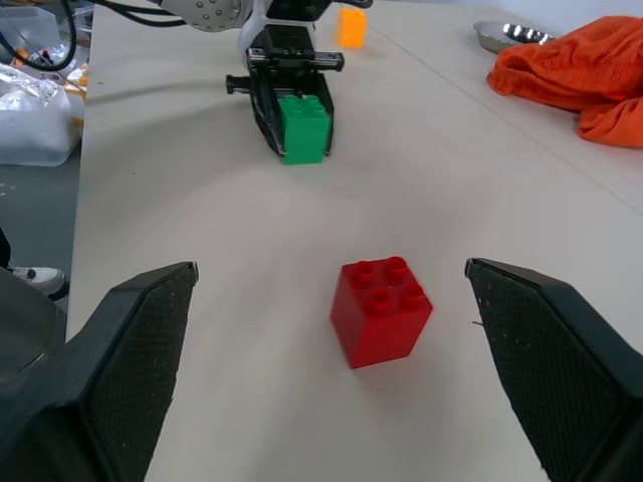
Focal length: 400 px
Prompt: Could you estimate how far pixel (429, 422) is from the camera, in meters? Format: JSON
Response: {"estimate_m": 0.169}

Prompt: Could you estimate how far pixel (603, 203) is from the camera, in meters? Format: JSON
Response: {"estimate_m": 0.323}

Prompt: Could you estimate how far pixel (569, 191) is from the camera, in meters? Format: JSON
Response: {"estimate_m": 0.332}

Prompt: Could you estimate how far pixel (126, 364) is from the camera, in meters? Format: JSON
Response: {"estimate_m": 0.064}

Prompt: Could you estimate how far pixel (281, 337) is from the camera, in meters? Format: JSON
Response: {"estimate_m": 0.192}

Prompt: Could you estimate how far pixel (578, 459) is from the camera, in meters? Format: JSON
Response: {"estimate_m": 0.064}

